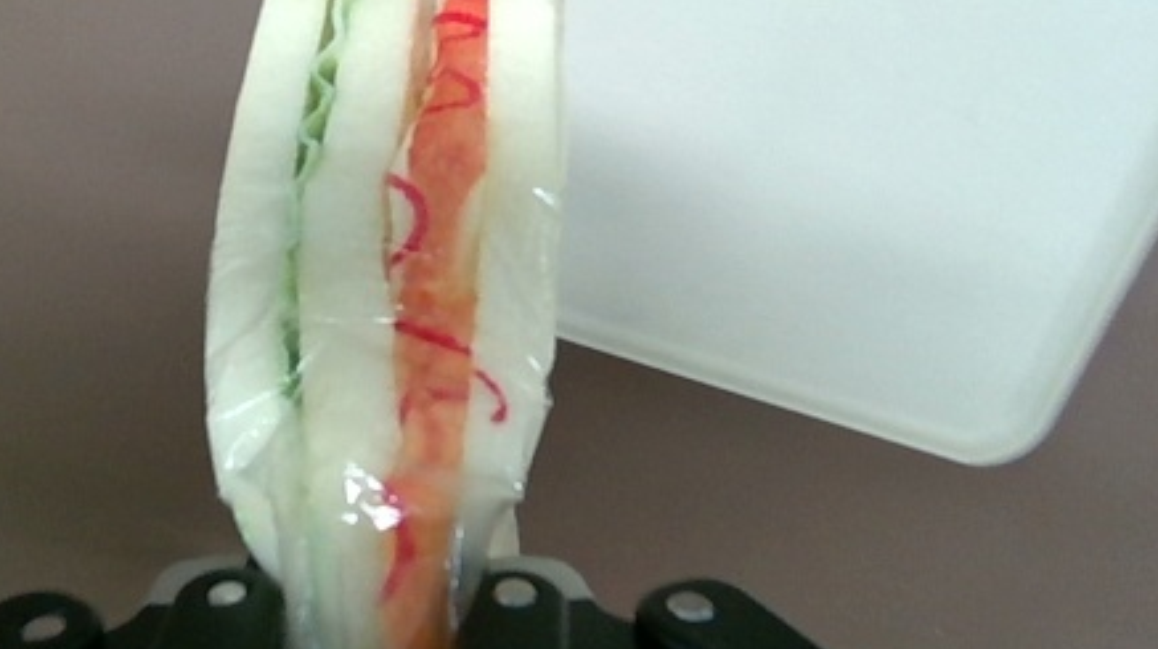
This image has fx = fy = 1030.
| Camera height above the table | 0.46m. |
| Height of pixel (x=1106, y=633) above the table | 0.00m. |
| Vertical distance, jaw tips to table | 0.31m. |
